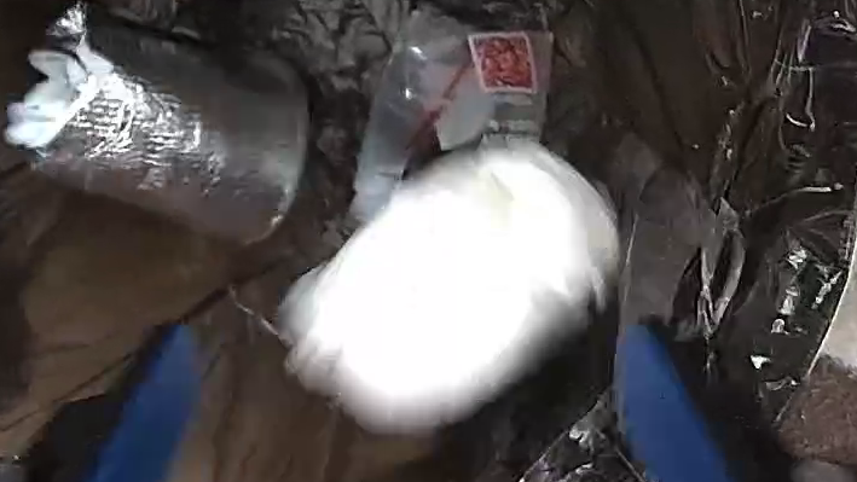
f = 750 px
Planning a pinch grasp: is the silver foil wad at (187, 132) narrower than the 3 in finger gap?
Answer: Yep.
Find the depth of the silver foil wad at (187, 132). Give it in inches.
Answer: 8.4 in.
